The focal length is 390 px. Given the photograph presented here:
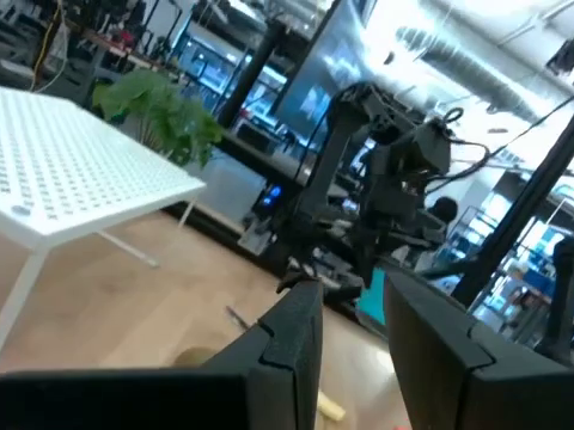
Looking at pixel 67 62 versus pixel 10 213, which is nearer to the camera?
pixel 10 213

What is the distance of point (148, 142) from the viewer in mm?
600

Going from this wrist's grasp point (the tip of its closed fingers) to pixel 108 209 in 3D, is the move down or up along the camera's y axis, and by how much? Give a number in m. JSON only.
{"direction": "up", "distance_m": 0.024}

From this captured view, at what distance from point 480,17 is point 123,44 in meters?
3.528

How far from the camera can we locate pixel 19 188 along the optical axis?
25.7cm

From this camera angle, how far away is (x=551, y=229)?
3879mm

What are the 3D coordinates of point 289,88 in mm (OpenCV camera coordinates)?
(11, -360, 1112)

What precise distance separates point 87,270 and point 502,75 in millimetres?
4253

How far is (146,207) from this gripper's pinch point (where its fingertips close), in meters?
0.287

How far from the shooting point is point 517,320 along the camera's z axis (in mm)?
3836

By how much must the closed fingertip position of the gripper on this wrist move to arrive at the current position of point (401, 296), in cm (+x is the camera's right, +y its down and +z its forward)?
(0.8, -0.1, -2.1)

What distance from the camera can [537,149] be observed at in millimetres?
3543

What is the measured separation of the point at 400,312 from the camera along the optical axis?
0.087m

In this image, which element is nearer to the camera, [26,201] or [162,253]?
[26,201]

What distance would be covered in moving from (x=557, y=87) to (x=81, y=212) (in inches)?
176.79

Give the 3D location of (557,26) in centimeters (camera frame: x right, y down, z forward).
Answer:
(221.1, -154.0, 299.2)

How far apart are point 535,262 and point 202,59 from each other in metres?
4.217

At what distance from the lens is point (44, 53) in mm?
3783

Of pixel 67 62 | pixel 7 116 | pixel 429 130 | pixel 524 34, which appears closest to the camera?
pixel 7 116

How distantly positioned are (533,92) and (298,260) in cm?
394.1

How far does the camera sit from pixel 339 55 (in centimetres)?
124.8

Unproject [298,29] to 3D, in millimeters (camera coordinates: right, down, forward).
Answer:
(38, -584, 1219)

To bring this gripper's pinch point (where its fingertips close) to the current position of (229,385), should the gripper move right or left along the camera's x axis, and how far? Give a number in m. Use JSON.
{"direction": "left", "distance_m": 0.023}

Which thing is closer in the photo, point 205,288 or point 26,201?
point 26,201

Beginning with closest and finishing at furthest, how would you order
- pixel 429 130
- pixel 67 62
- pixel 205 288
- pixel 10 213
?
pixel 10 213, pixel 429 130, pixel 205 288, pixel 67 62

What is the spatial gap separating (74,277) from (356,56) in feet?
4.048

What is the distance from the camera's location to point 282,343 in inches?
2.61
